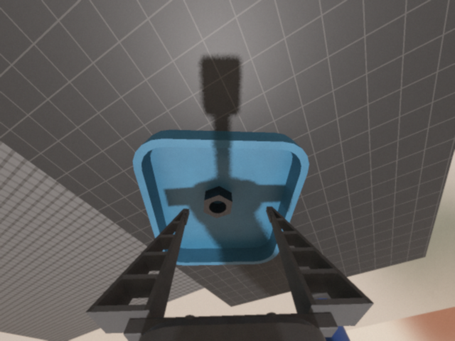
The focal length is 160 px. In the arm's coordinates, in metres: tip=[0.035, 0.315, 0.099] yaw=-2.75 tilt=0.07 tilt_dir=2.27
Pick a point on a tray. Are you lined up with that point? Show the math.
Tray: at (229, 170)
Spot straight below the gripper: (226, 181)
Error right in the image ≈ 0.004 m
Error up in the image ≈ 0.015 m
Image right, in the arm's axes = (cos(yaw), sin(yaw)) = (cos(-2.75), sin(-2.75)) = (-0.924, -0.382)
Image up, in the arm's axes = (-sin(yaw), cos(yaw)) = (0.382, -0.924)
Move = error right × image right + error up × image up = 0.004 × (-0.924, -0.382) + 0.015 × (0.382, -0.924) = (0.002, -0.015) m
Target = tip + move = (0.035, 0.315) + (0.002, -0.015) = (0.037, 0.300) m
Distance to move = √(0.002² + (-0.015)²) = 0.015 m
Lined up (within 0.02 m)? 0.015 < 0.02, so yes
